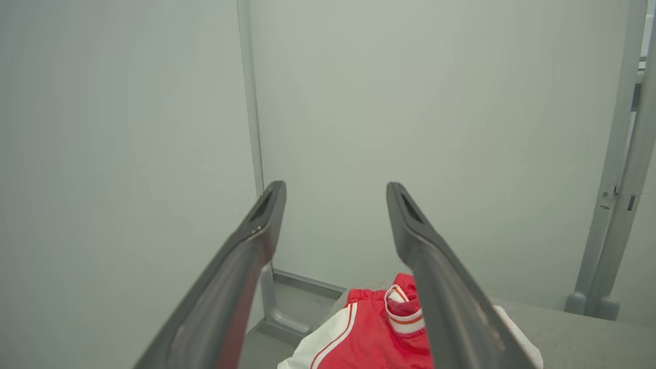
- greater camera distance (the garment at [378, 332], pixel [604, 88]): pixel [604, 88]
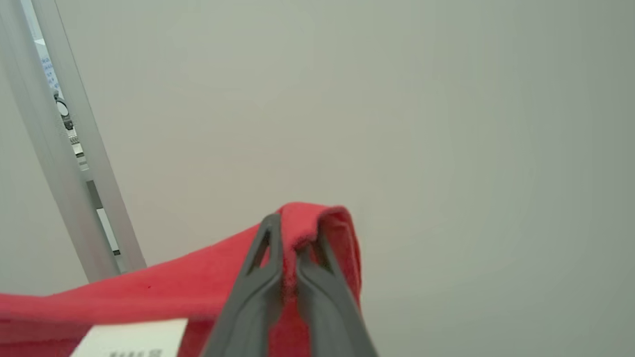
- greater camera distance (pixel [531, 294], pixel [97, 124]): pixel [531, 294]
